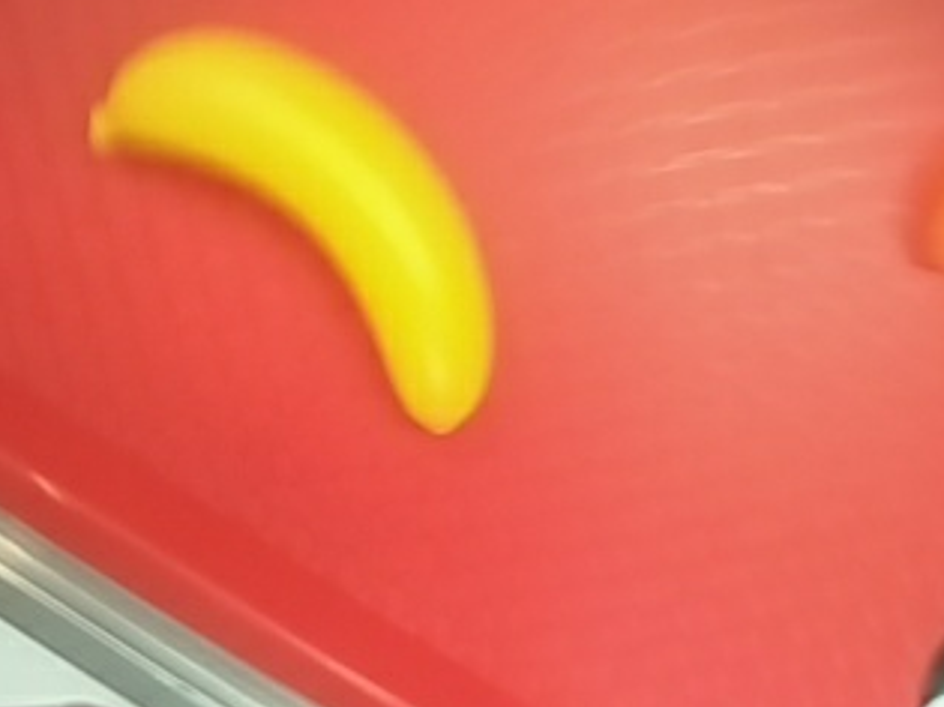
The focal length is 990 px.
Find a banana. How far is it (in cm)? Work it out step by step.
Position in the image: (244, 109)
Edges: (145, 48), (492, 343)
Apparent size = √((492 − 145)² + (343 − 48)²) = 455 px
Actual size ≈ 8.3 cm
Depth = focal length × actual size / apparent size = 990 × 8.3 / 455 = 18.1 cm
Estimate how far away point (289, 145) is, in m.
0.175
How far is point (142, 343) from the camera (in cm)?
19.2
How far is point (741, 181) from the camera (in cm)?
19.6
